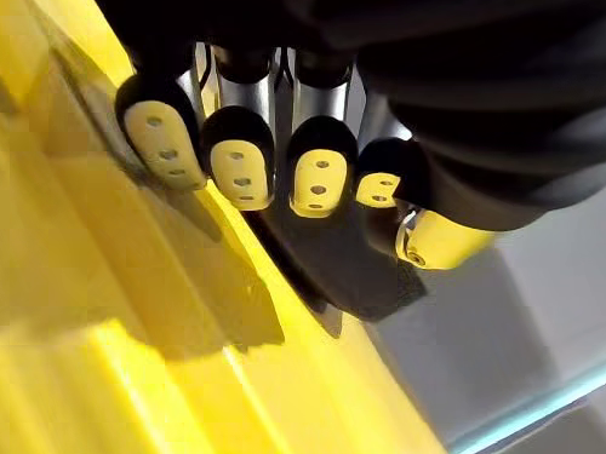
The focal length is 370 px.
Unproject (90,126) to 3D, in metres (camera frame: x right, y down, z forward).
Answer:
(-0.051, -0.024, 0.091)

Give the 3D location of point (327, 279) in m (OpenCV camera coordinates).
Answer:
(0.012, 0.026, 0.182)

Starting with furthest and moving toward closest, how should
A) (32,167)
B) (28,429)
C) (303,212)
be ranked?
(303,212) > (32,167) > (28,429)

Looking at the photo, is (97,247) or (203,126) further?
(203,126)

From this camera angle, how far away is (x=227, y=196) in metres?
0.117

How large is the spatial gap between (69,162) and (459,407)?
89.7 cm

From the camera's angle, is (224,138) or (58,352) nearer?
(58,352)

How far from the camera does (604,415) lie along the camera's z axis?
2.422 feet

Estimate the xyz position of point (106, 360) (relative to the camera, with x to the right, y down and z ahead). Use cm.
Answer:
(-3.2, 2.2, 6.3)

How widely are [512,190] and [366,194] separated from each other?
0.138 feet

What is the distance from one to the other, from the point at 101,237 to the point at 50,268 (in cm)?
1.1

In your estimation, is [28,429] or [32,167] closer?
[28,429]

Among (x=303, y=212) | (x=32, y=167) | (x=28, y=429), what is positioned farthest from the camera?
(x=303, y=212)

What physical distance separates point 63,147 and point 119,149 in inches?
0.43

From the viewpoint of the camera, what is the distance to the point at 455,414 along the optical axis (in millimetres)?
781

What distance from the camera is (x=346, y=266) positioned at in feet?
0.584

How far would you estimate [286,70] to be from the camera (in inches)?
4.56

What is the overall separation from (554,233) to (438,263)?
825 mm

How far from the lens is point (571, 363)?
75.1 centimetres

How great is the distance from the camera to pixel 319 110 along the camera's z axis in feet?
0.364

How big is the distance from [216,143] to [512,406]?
91.5 centimetres

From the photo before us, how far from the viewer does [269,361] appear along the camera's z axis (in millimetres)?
97

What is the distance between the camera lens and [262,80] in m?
0.111
